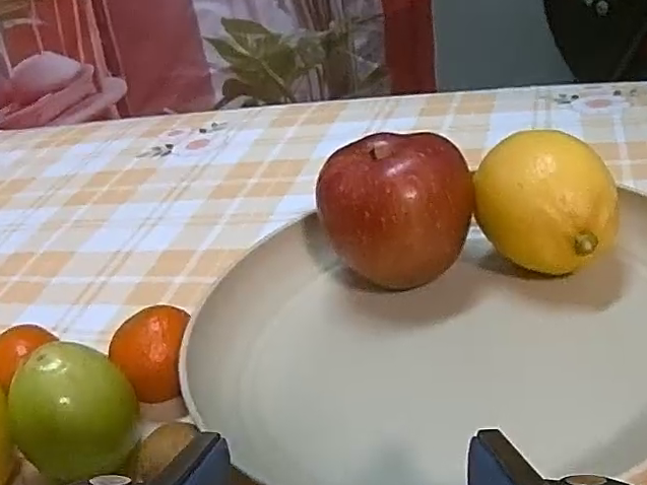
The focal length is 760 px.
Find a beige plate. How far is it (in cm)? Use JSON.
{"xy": [346, 395], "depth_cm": 25.9}
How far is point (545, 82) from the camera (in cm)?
162.8
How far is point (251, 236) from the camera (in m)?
0.377
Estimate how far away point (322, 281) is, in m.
0.315
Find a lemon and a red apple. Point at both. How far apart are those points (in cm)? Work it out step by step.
Lemon: at (544, 194), depth ≈ 26.7 cm
Red apple: at (392, 194), depth ≈ 27.2 cm
Offset in the image plane ≈ 5.5 cm
Depth offset = 27.2 − 26.7 = 0.5 cm
Total distance = √(offset in the image plane² + depth offset²) = √(5.5² + 0.5²) = 5.5 cm
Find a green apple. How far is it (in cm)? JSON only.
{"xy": [70, 404], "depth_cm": 22.9}
